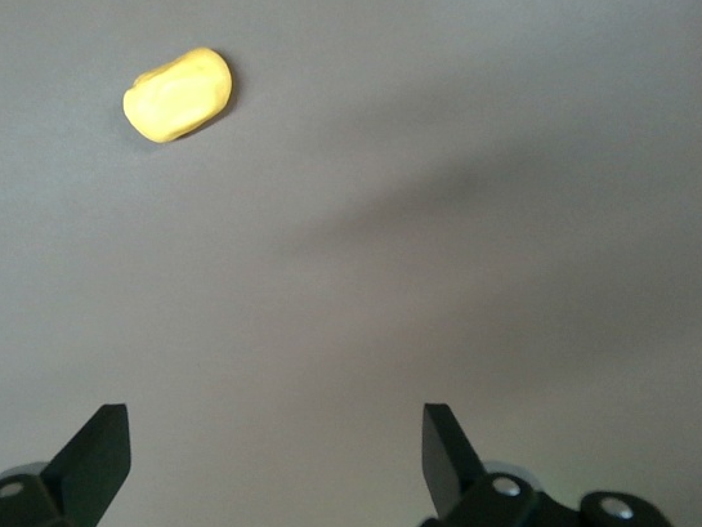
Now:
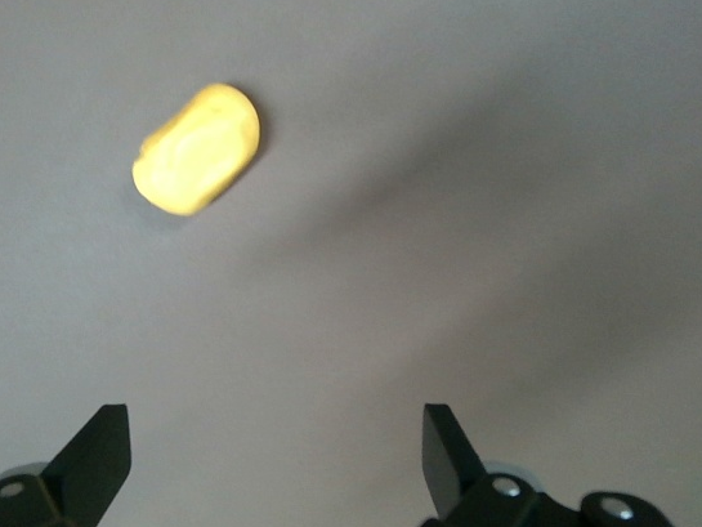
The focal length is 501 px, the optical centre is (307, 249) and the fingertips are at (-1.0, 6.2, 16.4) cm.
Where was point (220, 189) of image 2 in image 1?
[188, 130]
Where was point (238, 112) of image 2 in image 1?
[217, 75]
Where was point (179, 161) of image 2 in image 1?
[162, 100]
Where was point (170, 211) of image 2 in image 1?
[145, 136]
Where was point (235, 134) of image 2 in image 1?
[209, 90]
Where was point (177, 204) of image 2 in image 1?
[152, 132]
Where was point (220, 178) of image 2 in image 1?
[190, 121]
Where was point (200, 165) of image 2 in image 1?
[177, 107]
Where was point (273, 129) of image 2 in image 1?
[243, 95]
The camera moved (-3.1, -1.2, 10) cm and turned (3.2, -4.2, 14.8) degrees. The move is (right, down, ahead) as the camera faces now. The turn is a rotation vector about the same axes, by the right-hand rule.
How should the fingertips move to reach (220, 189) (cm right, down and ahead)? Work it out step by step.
In image 1: (188, 130)
Lens distortion: small, but there's too little parallax to triangulate reliably
Depth by eye ≈ 34.0 cm
Right of the camera = (x - centre x) * depth / focal length = (220 - 307) * 34.0 / 501 = -5.9 cm
Down from the camera = (y - centre y) * depth / focal length = (189 - 249) * 34.0 / 501 = -4.1 cm
From the fingertips = (right, down, depth) - fingertips = (-5.9, -4.1, 34.0) - (-1.0, 6.2, 16.4) = (-4.9, -10.3, 17.6) cm
Is that point where the fingertips would close? no
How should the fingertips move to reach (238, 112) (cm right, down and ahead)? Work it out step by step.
In image 1: (217, 75)
Lens distortion: small, but there's too little parallax to triangulate reliably
Depth by eye ≈ 32.2 cm
Right of the camera = (x - centre x) * depth / focal length = (238 - 307) * 32.2 / 501 = -4.4 cm
Down from the camera = (y - centre y) * depth / focal length = (112 - 249) * 32.2 / 501 = -8.8 cm
From the fingertips = (right, down, depth) - fingertips = (-4.4, -8.8, 32.2) - (-1.0, 6.2, 16.4) = (-3.4, -15.0, 15.8) cm
Is that point where the fingertips would close? no
